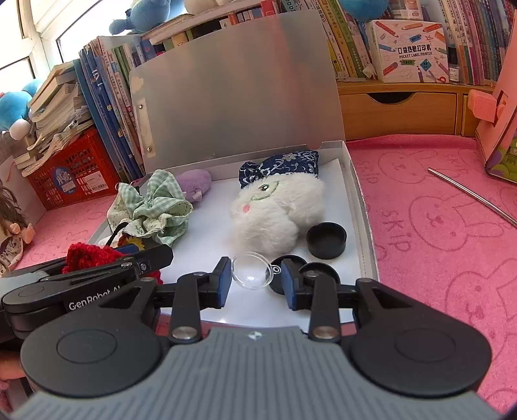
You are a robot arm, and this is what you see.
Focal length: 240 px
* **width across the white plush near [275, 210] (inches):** 3.2
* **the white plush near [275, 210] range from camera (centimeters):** 19.9
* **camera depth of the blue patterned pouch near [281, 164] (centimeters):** 26.3
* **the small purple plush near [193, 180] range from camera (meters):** 0.298
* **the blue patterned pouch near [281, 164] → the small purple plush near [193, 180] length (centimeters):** 11.3
